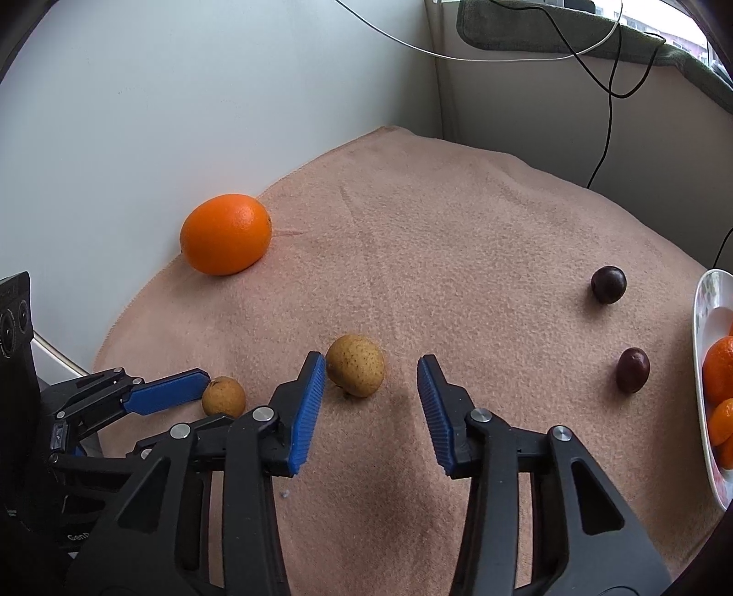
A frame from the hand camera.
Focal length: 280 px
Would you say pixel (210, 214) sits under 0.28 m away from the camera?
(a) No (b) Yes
(b) Yes
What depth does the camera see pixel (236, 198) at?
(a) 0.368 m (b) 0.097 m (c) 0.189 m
(c) 0.189 m
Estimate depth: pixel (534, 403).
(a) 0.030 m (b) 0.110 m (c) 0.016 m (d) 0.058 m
(b) 0.110 m
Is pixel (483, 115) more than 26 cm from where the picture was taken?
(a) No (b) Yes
(b) Yes
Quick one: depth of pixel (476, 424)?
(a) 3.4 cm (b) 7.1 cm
(b) 7.1 cm
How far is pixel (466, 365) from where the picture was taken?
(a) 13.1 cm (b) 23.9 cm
(a) 13.1 cm
